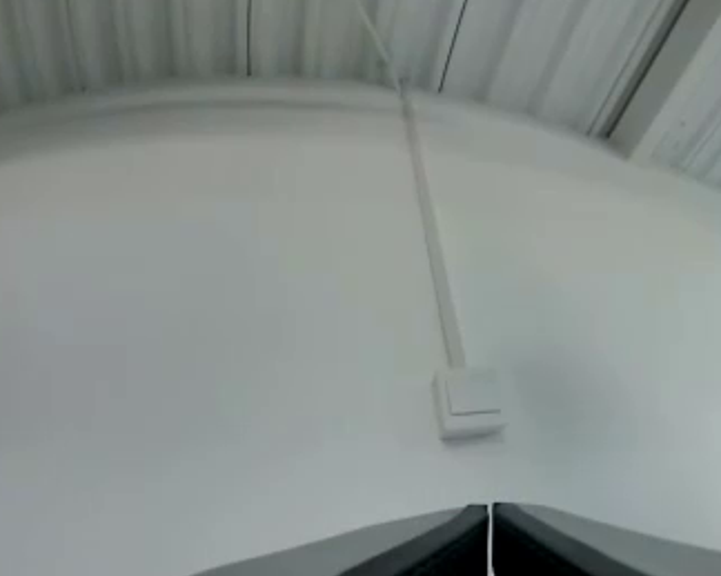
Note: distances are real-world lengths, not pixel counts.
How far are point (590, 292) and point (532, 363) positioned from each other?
260 mm

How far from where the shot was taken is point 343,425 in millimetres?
410

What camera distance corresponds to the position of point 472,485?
351mm

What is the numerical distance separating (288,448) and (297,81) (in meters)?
1.185

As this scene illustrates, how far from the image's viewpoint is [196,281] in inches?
22.01

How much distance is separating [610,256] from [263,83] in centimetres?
120.6

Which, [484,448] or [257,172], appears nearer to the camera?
[484,448]

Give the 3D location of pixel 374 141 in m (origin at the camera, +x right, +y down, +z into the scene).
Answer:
(0.021, -0.382, 0.888)

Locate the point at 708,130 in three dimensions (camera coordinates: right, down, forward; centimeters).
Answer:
(165.9, -95.0, 106.4)

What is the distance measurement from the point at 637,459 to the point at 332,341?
505 mm

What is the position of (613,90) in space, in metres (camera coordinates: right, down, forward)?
(0.976, -0.922, 1.089)

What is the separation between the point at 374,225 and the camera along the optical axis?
65.9cm

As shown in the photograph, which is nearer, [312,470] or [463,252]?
[312,470]

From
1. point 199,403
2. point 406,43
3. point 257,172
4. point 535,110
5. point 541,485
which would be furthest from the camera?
point 535,110

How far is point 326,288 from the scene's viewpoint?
554 mm

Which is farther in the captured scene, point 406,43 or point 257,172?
point 406,43

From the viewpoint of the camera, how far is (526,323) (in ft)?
1.701

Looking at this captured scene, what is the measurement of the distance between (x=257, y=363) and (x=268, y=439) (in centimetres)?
10.5

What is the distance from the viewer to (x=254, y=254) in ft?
1.965

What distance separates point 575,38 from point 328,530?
5.308 ft

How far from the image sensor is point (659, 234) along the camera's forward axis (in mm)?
783

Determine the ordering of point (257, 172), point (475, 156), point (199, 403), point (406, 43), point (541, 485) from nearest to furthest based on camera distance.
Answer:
point (541, 485), point (199, 403), point (257, 172), point (475, 156), point (406, 43)

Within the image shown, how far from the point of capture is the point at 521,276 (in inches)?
23.39
